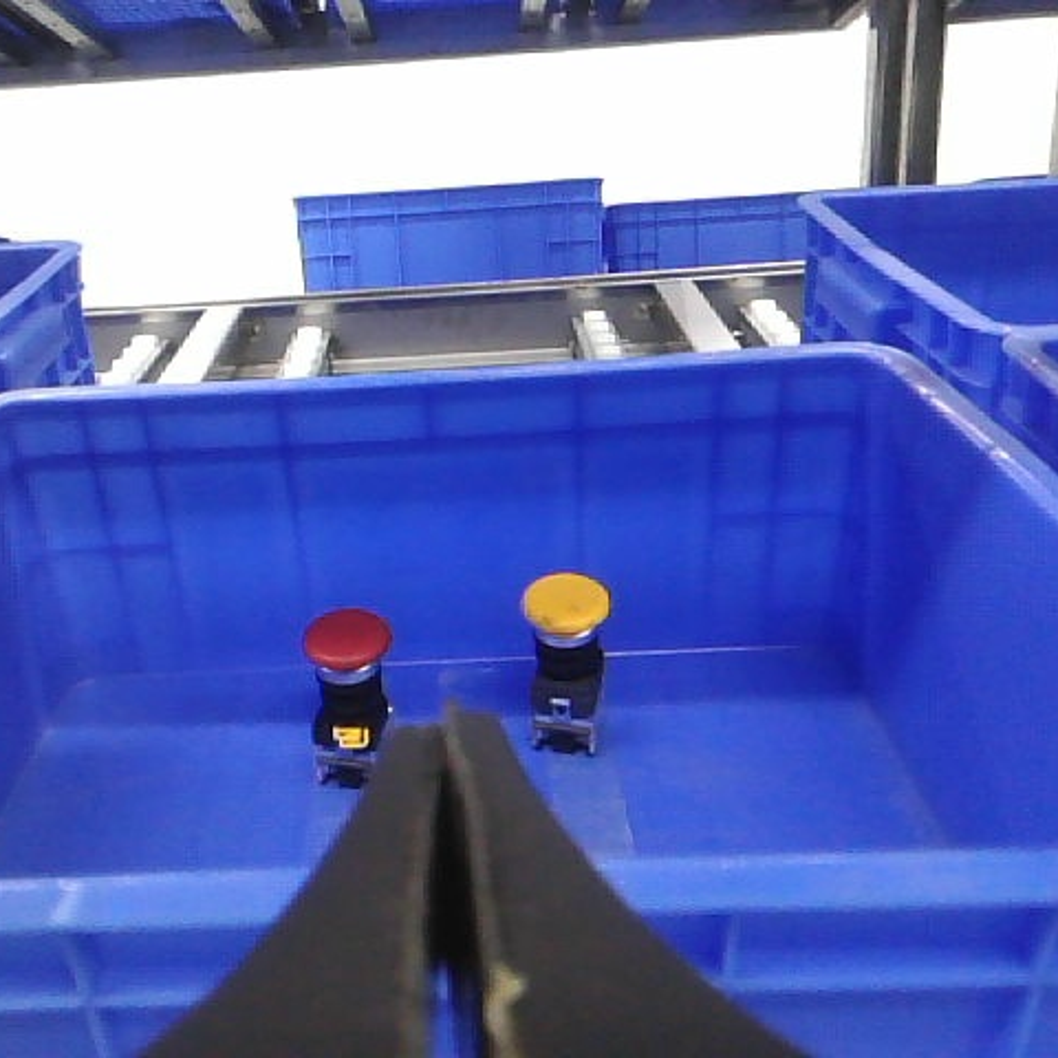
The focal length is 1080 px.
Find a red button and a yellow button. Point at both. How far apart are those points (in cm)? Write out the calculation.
Red button: pixel (344, 640), depth ≈ 46.9 cm
Yellow button: pixel (565, 605), depth ≈ 47.5 cm
Difference in the image plane ≈ 9.7 cm
Depth difference = 47.5 - 46.9 = 0.6 cm
Total distance = sqrt(difference in the image plane^2 + depth difference^2) = sqrt(9.7^2 + 0.6^2) = 9.7 cm
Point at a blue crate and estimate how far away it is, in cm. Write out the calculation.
Location: (514, 230)
Edges: (303, 245), (600, 226)
Span in pixels = sqrt((600 - 303)^2 + (245 - 226)^2) = 298 px
True span ≈ 42.4 cm
Depth = focal length * true span / span in pixels = 1080 * 42.4 / 298 = 153.7 cm
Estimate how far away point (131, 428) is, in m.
0.52
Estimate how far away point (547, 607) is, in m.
0.47
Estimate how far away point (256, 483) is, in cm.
52.5
